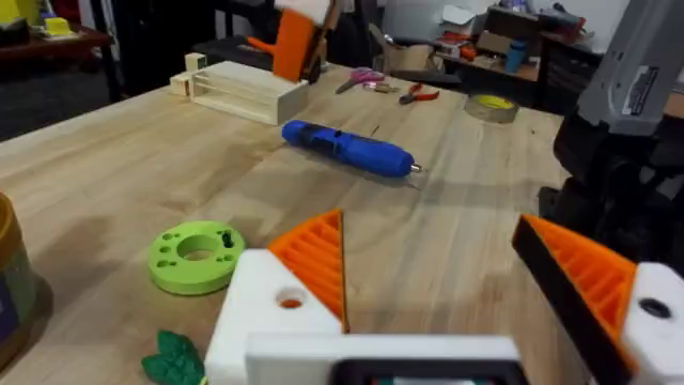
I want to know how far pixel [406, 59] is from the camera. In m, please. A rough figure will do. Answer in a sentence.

The photo places pixel [406, 59] at a depth of 1.58 metres.

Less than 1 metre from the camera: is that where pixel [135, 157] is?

yes

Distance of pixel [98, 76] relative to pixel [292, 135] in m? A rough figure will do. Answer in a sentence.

The segment joining pixel [292, 135] and pixel [98, 76] has a length of 3.25 metres.

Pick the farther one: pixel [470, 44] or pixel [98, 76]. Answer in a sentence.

Ranking pixel [470, 44] and pixel [98, 76] by depth, the farther comes out as pixel [98, 76].

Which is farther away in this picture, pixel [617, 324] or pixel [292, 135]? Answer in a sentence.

Of the two, pixel [617, 324] and pixel [292, 135], the farther is pixel [292, 135].

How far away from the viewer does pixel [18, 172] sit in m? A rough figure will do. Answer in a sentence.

The photo places pixel [18, 172] at a depth of 0.47 metres.

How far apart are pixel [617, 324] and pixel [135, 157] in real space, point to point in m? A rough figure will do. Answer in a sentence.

Pixel [617, 324] and pixel [135, 157] are 0.55 metres apart.

